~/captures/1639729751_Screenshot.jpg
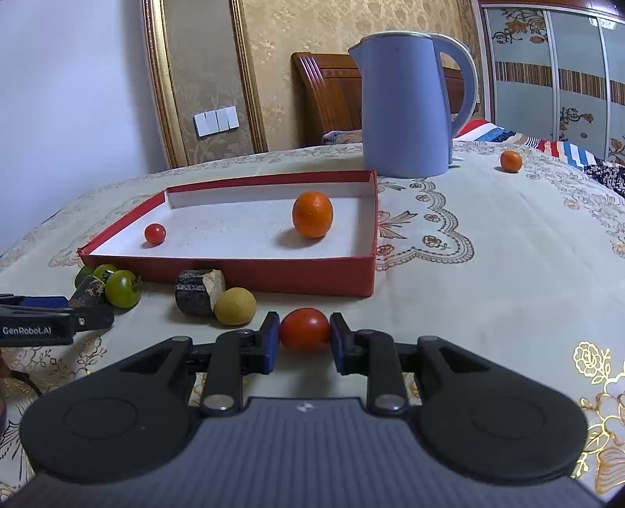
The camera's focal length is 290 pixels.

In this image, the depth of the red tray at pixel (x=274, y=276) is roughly 8.2 inches.
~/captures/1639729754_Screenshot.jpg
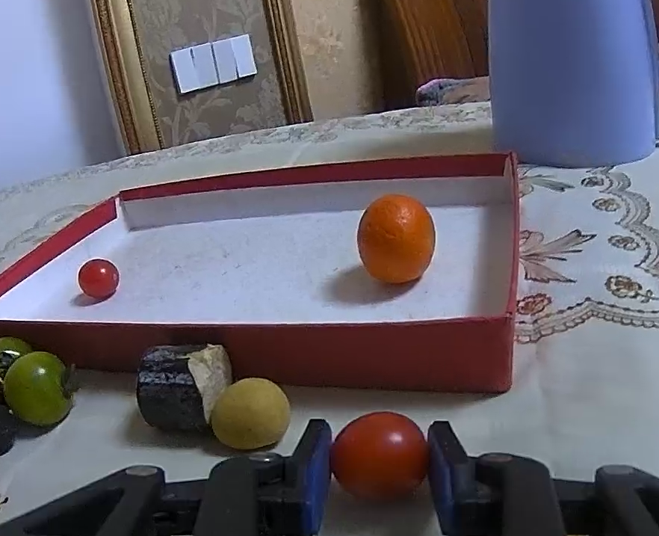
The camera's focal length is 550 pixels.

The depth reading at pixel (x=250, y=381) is 7.9 inches.
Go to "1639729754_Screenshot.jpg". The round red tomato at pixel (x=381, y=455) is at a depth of 5.0 inches.
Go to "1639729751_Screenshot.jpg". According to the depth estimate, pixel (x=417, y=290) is 7.8 inches from the camera.
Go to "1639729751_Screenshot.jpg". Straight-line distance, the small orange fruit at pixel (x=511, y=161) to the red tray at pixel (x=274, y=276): 17.9 inches.
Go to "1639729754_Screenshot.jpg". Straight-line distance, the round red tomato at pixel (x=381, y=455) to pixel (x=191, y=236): 12.4 inches.
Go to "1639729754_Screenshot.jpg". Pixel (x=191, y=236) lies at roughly 16.2 inches from the camera.
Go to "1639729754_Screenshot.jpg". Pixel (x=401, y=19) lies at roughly 47.1 inches from the camera.
